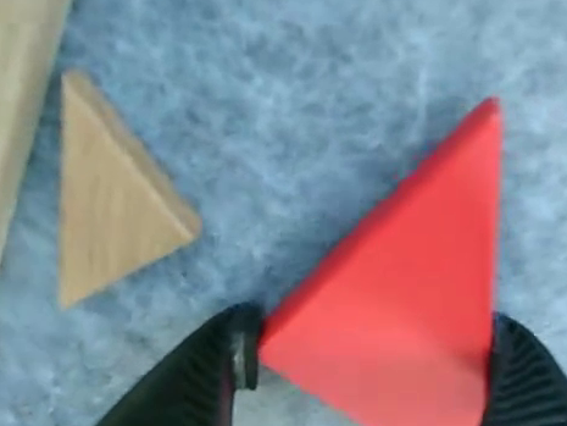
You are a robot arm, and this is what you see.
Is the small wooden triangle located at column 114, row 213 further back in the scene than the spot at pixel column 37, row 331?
no

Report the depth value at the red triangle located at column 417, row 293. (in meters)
0.095 meters

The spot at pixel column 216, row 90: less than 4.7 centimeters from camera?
no

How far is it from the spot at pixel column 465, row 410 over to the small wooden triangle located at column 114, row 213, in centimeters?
7.7 centimeters

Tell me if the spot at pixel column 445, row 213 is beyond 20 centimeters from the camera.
no

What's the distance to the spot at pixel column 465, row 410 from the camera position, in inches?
4.2 inches

